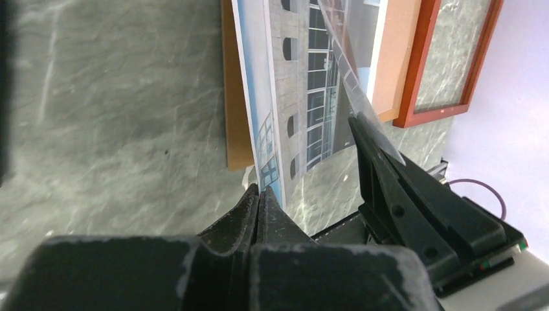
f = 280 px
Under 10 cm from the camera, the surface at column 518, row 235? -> no
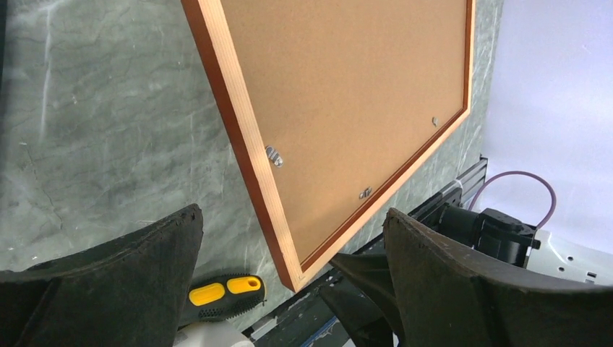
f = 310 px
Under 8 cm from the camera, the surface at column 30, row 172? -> no
